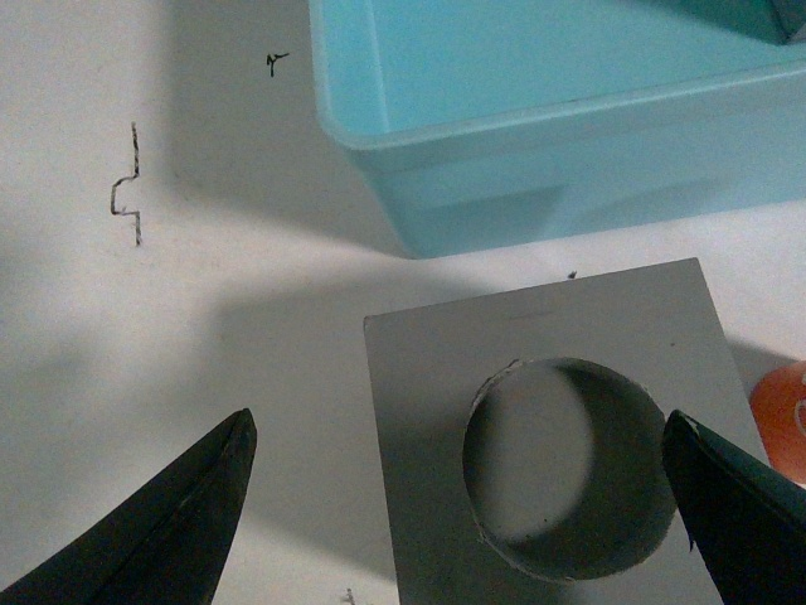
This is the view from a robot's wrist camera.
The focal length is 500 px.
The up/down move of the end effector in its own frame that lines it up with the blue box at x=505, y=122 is 48 millimetres up.
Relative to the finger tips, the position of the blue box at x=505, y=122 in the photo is higher.
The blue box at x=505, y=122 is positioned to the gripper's right.
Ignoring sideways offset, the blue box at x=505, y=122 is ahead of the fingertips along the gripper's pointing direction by 48 millimetres.
